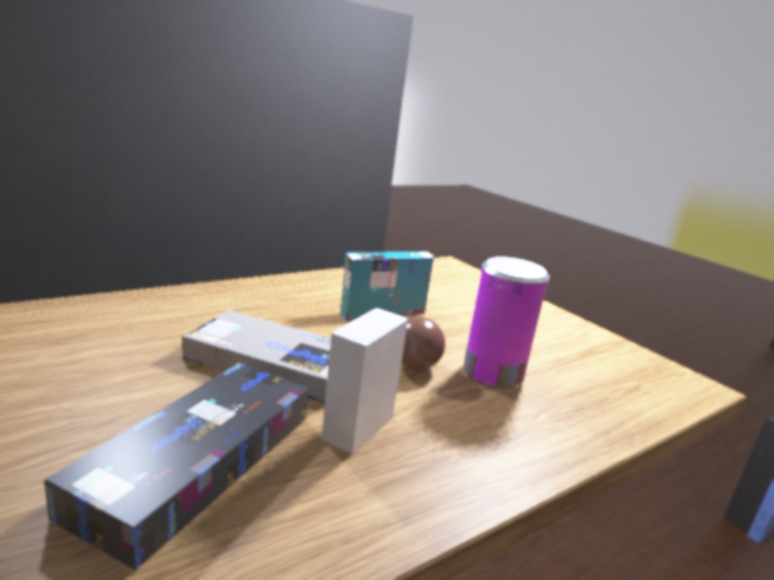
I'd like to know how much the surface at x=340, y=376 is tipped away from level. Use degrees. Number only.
90
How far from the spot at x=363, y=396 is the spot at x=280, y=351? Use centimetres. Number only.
14
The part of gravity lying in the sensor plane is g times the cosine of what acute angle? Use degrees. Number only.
21
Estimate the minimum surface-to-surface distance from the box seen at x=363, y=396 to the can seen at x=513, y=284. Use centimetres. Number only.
12
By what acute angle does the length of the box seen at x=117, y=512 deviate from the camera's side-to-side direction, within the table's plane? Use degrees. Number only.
65
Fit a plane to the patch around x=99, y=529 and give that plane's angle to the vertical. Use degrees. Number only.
0
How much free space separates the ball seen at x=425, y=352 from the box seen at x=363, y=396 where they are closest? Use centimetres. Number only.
7
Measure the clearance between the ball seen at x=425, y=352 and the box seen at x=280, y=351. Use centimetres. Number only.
3
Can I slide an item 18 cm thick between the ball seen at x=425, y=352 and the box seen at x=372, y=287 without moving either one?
no
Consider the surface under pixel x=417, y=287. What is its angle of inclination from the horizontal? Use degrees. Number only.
90
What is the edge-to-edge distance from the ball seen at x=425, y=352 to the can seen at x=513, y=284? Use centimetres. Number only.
2
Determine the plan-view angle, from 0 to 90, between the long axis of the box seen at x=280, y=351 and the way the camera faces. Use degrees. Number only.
73
